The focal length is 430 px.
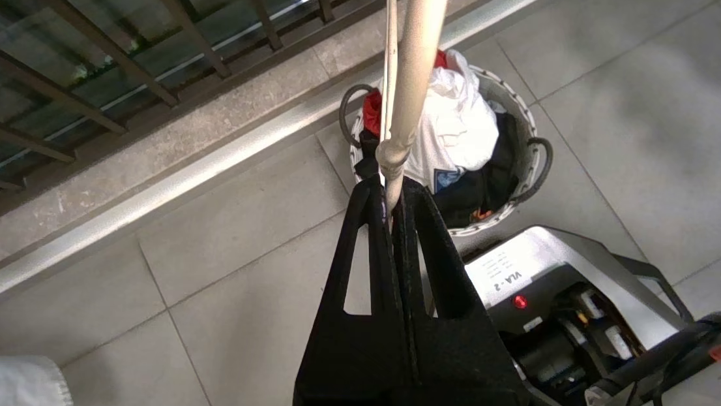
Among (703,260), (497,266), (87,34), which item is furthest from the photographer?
(703,260)

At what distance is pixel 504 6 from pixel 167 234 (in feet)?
3.731

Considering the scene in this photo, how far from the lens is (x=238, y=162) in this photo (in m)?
1.168

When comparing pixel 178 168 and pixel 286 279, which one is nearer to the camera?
pixel 178 168

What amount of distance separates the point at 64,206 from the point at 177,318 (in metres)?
0.420

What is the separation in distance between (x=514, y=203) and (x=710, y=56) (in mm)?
882

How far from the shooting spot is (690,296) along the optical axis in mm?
1110

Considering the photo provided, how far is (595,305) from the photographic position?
955 millimetres

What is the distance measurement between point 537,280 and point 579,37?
2.530ft

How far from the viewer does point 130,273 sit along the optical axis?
1196 millimetres

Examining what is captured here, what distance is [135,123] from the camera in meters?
0.912

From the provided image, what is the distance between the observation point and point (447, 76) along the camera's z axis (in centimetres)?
75.8

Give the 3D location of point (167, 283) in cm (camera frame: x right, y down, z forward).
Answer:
(-55.2, 23.0, 118.6)

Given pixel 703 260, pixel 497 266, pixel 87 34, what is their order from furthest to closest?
pixel 703 260 → pixel 497 266 → pixel 87 34

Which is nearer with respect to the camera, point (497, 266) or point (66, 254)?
point (497, 266)

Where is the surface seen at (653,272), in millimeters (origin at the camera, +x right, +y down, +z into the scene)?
(623, 148, 911)

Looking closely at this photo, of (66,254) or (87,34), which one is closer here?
(87,34)

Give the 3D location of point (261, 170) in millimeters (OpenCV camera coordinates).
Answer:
(-292, -93, 1225)

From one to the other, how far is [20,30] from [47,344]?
0.952m

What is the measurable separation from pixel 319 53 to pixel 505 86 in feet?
1.373

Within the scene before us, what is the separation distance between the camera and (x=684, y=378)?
1.140 feet

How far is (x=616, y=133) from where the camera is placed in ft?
3.900

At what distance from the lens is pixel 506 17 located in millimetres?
1196
